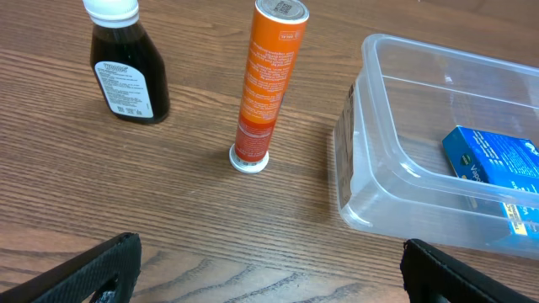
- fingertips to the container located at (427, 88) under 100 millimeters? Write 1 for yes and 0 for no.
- 0
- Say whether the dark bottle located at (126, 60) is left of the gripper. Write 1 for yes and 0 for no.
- 1
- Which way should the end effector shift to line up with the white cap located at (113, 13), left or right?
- Left, judging by the image.
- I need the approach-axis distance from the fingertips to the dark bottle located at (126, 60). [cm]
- 12.5 centimeters from the fingertips.
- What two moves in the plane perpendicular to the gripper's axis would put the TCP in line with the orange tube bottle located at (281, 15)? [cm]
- To line the gripper up with the orange tube bottle located at (281, 15) in its own frame, it should move 0.6 centimeters right and 7.4 centimeters up.
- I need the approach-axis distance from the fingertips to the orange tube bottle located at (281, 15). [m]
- The orange tube bottle located at (281, 15) is 0.074 meters ahead.
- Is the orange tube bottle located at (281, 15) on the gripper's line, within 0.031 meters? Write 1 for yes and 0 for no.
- 0
